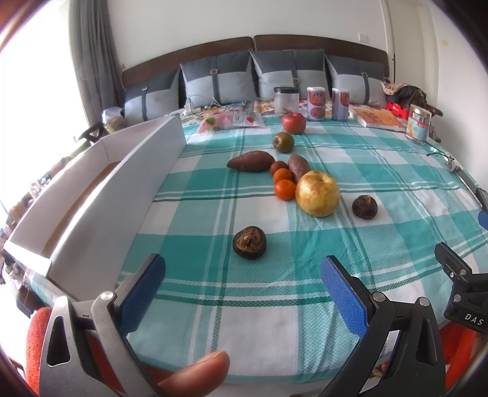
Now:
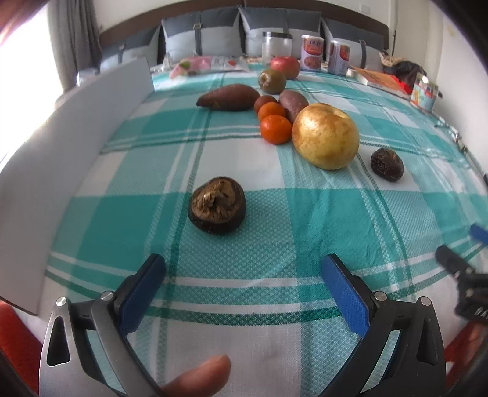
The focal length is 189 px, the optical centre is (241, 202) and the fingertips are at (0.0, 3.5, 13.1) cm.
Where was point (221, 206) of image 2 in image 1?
[253, 243]
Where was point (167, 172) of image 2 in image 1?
[214, 221]
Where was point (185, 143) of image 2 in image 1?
[223, 199]
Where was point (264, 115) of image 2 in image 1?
[277, 180]
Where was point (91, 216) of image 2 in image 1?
[159, 248]
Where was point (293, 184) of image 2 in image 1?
[295, 229]
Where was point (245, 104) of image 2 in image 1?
[263, 167]
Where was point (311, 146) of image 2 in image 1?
[306, 204]
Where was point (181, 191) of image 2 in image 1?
[225, 234]
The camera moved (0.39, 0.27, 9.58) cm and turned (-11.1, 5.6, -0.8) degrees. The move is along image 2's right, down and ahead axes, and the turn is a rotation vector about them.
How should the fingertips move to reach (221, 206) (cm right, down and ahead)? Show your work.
Match in image 1: (253, 243)
Lens distortion: too large to triangulate
Estimated depth ≈ 11.1 cm
Right of the camera = (x − centre x) × depth / focal length = (221 − 241) × 11.1 / 189 = -1.2 cm
Down from the camera = (y − centre y) × depth / focal length = (206 − 202) × 11.1 / 189 = 0.2 cm
From the fingertips = (right, down, depth) − fingertips = (-1.2, 0.2, 11.1) − (0.0, 3.5, 13.1) = (-1.2, -3.3, -2.0) cm
Would the fingertips close on that exact spot? no
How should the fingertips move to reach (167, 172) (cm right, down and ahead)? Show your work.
Match in image 1: (214, 221)
Lens distortion: too large to triangulate
Estimated depth ≈ 16.5 cm
Right of the camera ≈ -6.9 cm
Down from the camera ≈ -2.8 cm
From the fingertips = (right, down, depth) − fingertips = (-6.9, -2.8, 16.5) − (0.0, 3.5, 13.1) = (-6.9, -6.3, 3.4) cm
Would the fingertips close on that exact spot? no
